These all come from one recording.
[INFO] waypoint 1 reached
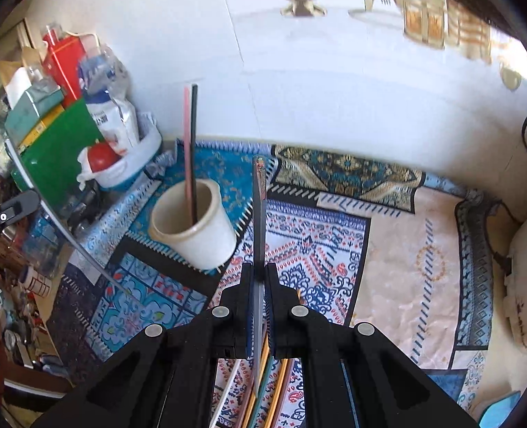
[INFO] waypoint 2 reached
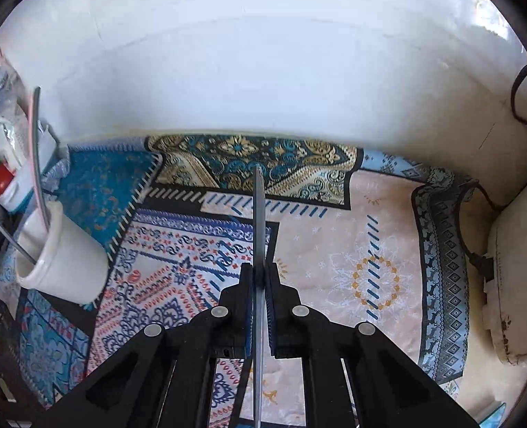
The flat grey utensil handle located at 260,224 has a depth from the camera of 5.2 inches.
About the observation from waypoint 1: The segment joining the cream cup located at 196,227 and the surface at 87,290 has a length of 12.4 inches.
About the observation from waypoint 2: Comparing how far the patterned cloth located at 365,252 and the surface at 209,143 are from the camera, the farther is the surface at 209,143.
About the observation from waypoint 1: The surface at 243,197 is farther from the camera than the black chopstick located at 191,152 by 4.3 inches.
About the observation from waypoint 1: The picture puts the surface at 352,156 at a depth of 11.3 inches.
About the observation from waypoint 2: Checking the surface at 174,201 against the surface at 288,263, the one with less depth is the surface at 288,263.
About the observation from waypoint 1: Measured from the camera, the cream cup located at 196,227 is 8.3 inches away.
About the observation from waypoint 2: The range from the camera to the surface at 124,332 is 7.6 inches.
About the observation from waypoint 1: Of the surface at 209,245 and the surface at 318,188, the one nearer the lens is the surface at 209,245.
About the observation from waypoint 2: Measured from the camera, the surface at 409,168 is 9.5 inches away.
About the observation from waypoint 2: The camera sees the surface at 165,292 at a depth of 8.9 inches.
